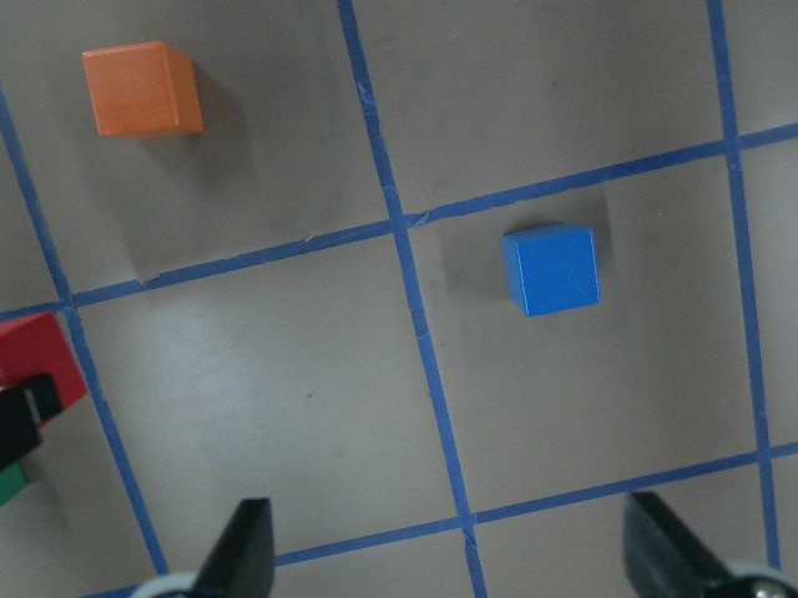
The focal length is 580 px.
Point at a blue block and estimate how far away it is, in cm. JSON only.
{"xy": [552, 273], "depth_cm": 36.5}
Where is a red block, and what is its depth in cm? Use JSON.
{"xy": [34, 348], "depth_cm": 32.2}
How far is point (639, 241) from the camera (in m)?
0.41
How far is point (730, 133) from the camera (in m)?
0.40
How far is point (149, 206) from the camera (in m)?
0.41
